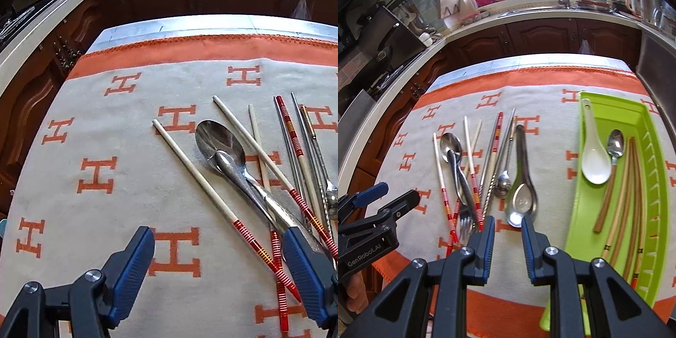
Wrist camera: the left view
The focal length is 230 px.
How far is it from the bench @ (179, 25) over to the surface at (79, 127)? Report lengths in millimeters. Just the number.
293
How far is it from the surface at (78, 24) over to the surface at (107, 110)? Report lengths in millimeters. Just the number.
463
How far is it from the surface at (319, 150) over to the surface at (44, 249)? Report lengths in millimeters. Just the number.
319
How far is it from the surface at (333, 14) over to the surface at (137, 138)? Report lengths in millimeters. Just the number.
993
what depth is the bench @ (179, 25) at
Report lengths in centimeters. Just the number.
40.8
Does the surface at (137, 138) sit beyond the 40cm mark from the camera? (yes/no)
No.
